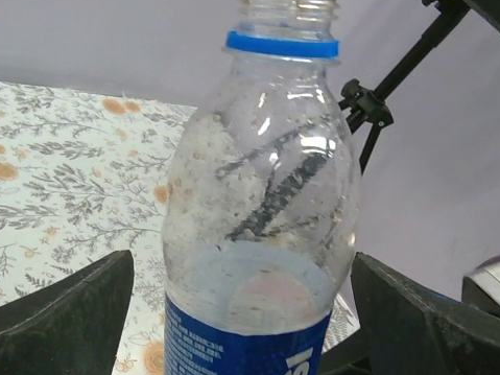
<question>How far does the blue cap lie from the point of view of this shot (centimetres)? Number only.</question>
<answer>10.4</answer>
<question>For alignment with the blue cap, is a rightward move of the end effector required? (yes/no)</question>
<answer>yes</answer>
